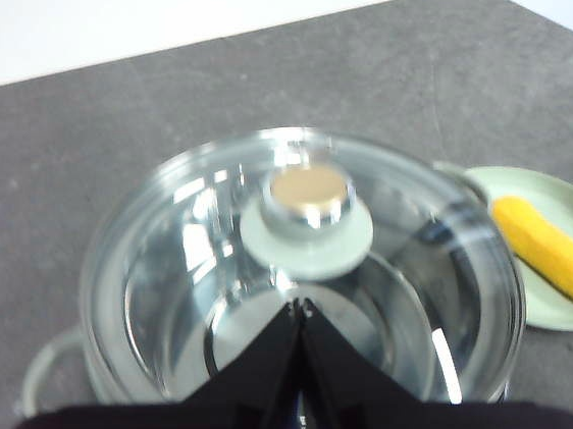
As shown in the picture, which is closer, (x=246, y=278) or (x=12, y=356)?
(x=246, y=278)

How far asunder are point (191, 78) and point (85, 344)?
1.691 ft

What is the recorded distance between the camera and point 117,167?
53.7 centimetres

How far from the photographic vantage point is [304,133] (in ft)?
1.13

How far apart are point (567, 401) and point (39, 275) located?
45.3cm

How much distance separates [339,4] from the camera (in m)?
0.84

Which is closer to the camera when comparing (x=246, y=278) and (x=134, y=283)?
(x=134, y=283)

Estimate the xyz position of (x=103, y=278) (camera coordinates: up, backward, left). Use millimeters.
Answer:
(-36, -261, 102)

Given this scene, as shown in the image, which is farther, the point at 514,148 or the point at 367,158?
the point at 514,148

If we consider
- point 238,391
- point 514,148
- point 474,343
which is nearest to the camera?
point 238,391

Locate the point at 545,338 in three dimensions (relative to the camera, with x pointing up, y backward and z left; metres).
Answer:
(-0.104, -0.381, -0.216)

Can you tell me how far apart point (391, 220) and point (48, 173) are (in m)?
0.40

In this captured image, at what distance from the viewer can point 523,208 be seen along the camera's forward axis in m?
0.43

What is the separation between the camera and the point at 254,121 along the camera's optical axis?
0.60m

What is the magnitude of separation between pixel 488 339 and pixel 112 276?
208 millimetres

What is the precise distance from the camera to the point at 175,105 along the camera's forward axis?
0.63m

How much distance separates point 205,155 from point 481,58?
572 mm

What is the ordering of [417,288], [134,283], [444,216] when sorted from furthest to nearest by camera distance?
[417,288] → [444,216] → [134,283]

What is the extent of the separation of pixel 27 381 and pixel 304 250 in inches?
10.25

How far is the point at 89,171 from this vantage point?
0.53 m

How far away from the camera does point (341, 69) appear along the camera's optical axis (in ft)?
2.30

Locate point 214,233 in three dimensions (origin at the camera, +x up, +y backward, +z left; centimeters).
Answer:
(-1.4, -34.5, 5.3)

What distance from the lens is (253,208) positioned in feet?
0.83
